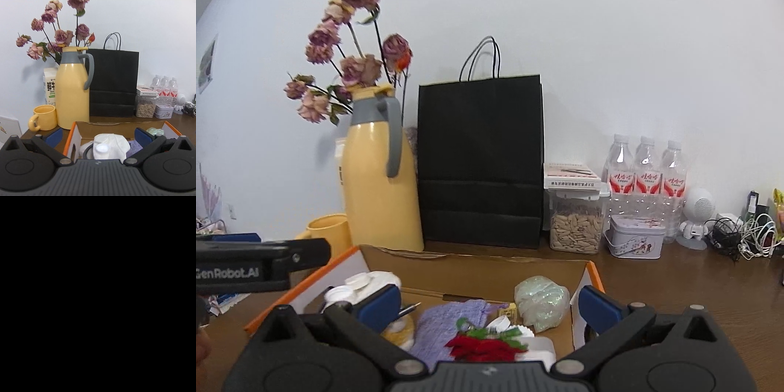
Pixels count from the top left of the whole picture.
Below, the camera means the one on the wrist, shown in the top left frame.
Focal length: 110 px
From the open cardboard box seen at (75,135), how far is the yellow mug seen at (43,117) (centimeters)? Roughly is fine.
16cm.
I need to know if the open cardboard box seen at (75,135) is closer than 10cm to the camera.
No.
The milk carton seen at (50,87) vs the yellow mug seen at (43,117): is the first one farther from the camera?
Yes.
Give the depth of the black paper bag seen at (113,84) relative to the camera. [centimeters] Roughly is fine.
52cm.
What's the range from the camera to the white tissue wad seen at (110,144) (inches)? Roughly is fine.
9in.
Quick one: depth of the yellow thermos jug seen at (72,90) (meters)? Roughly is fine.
0.38m.
